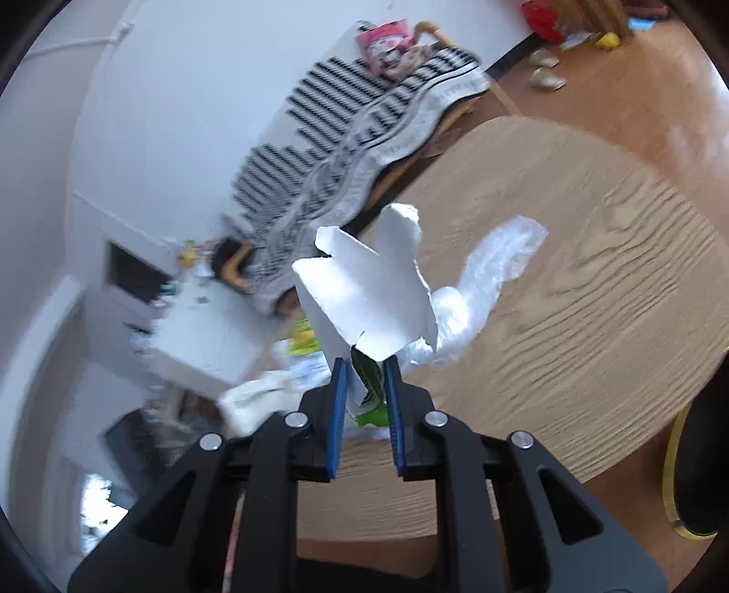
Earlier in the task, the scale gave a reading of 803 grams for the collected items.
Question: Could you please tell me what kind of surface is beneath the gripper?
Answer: A wood-grain tabletop

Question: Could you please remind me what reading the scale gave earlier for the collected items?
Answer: 803 grams

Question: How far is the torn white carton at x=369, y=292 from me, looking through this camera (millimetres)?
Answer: 129

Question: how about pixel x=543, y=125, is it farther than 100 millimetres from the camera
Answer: Yes.

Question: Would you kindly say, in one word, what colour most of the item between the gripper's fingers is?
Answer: White

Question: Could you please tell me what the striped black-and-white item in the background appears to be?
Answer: It appears to be a patterned fabric cover or blanket draped over a seat.

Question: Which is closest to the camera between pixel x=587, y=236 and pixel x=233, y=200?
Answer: pixel x=587, y=236

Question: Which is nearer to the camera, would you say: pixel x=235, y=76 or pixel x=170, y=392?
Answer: pixel x=235, y=76

